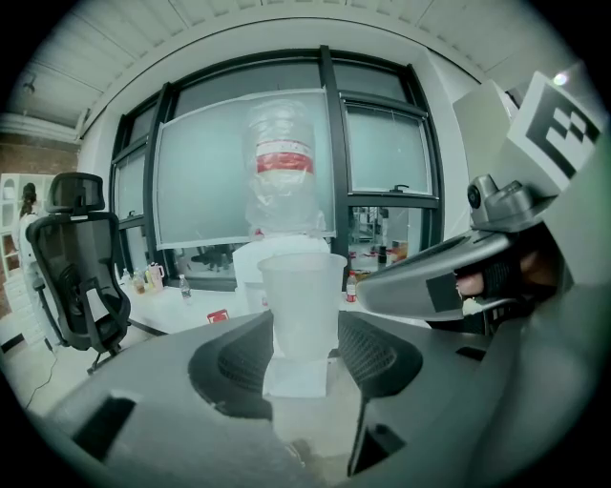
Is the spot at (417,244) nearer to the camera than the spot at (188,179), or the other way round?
spot at (188,179)
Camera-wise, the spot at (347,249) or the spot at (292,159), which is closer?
spot at (292,159)
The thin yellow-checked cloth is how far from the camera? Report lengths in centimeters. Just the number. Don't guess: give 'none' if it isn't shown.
none
